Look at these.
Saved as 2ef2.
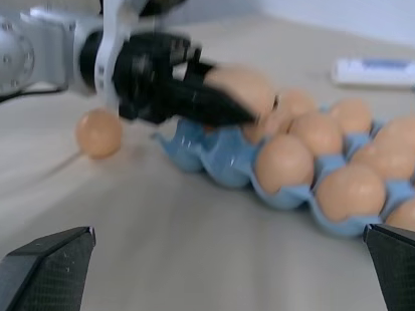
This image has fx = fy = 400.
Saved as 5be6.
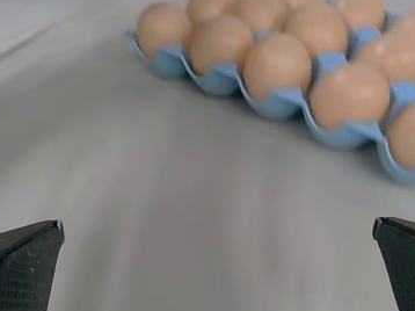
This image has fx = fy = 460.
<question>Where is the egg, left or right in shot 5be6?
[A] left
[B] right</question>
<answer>[B] right</answer>
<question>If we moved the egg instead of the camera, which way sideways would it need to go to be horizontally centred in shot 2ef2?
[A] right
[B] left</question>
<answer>[B] left</answer>
